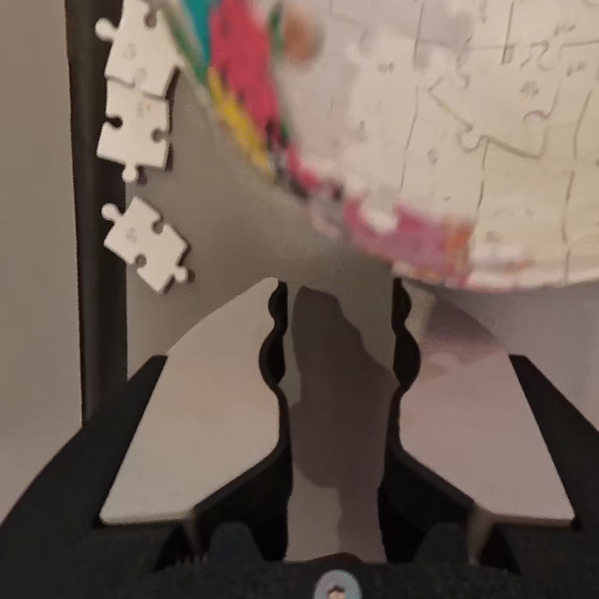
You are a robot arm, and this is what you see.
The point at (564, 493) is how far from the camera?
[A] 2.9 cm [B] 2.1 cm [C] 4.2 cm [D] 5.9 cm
[D] 5.9 cm
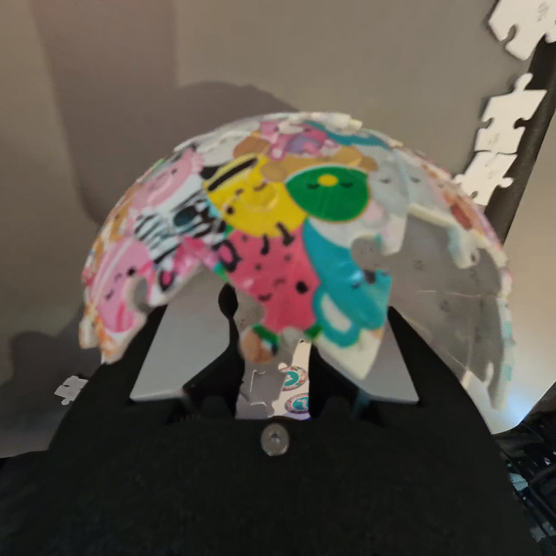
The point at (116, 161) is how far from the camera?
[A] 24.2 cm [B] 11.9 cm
[B] 11.9 cm
